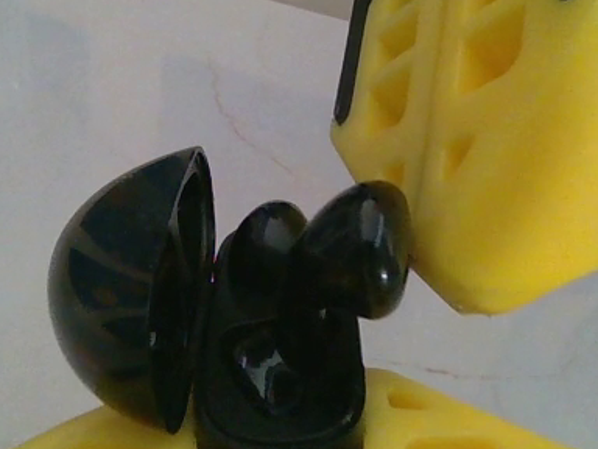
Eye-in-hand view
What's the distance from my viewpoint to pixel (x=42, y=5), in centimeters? About 51.5 cm from the camera.
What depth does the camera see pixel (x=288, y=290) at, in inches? Approximately 3.0 in.
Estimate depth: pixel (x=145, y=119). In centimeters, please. Roughly 38.9 cm from the viewpoint.
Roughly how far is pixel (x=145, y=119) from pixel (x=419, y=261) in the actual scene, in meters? Looks like 0.337 m.
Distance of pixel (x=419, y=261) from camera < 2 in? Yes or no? No.
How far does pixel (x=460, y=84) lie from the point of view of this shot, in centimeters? Estimated at 8.0 cm.
